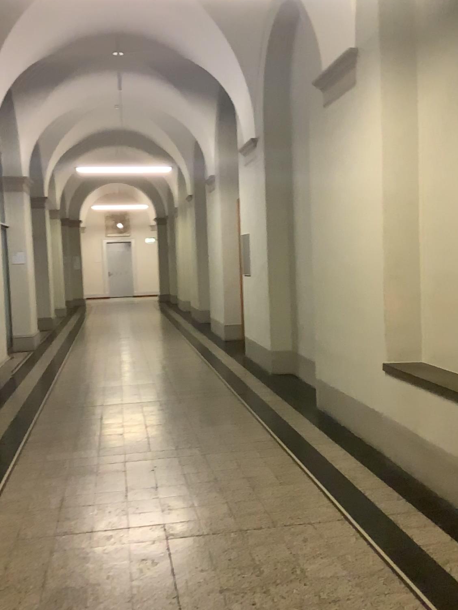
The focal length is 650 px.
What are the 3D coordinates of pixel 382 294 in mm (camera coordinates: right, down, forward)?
(1135, -76, 4781)

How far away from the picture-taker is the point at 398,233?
470cm

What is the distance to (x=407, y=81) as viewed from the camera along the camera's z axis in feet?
14.8

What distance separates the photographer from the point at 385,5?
14.7ft

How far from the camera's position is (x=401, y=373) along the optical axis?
4382 millimetres

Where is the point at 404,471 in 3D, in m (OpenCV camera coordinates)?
(1.16, 1.10, 4.32)

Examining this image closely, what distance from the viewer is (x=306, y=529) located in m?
3.52

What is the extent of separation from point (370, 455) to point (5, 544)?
2.56 meters

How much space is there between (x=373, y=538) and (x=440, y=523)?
42 cm

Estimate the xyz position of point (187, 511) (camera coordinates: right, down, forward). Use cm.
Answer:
(-24, 121, 382)

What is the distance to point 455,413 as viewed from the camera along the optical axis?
12.4 feet

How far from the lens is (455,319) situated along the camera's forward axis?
4181 millimetres

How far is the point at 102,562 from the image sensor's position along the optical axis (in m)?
3.20

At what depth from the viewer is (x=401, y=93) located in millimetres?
4543
